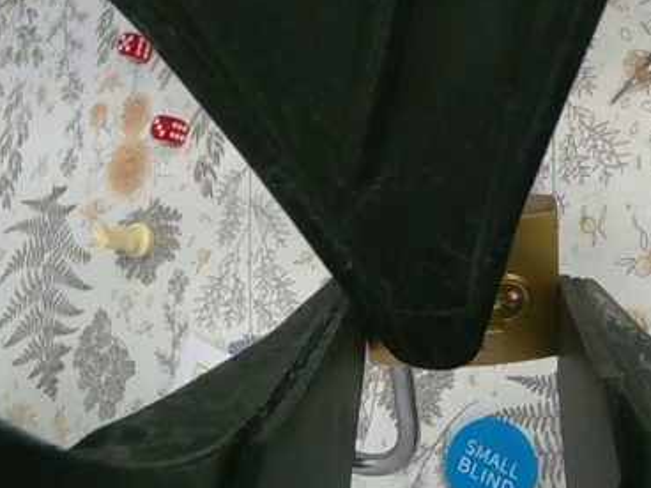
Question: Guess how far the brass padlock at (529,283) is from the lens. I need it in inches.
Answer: Somewhere near 5.2 inches.

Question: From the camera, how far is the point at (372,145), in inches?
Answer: Approximately 4.1 inches.

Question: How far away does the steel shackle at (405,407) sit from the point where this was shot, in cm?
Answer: Around 43.2 centimetres.

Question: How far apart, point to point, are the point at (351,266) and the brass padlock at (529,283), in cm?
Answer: 4.0 centimetres

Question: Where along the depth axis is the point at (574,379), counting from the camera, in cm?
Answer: Looks like 11.3 centimetres.

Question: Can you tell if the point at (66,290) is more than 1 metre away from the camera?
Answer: No.

